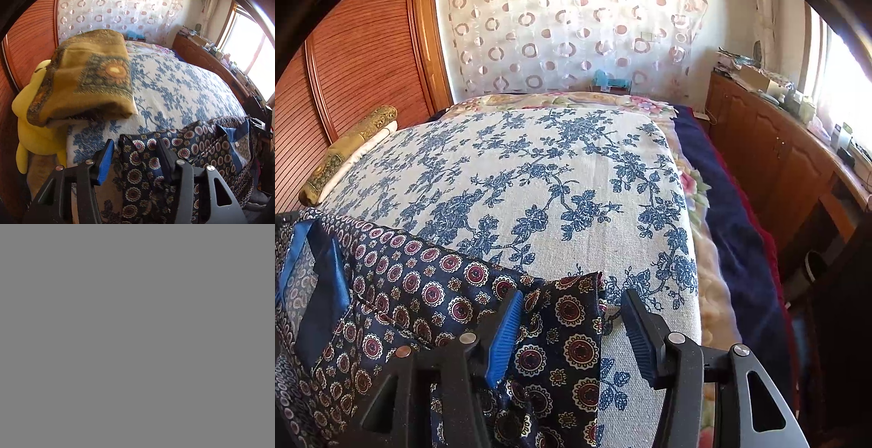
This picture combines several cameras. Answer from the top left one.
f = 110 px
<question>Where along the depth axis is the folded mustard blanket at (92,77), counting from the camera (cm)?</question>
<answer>12.9</answer>
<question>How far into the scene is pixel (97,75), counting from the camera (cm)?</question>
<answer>13.2</answer>
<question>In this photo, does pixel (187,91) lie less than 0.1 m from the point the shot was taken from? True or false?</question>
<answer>False.</answer>
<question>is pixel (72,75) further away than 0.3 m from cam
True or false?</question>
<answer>False.</answer>
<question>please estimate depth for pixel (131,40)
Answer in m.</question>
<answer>1.534</answer>
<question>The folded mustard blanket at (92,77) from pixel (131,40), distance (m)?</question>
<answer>1.886</answer>
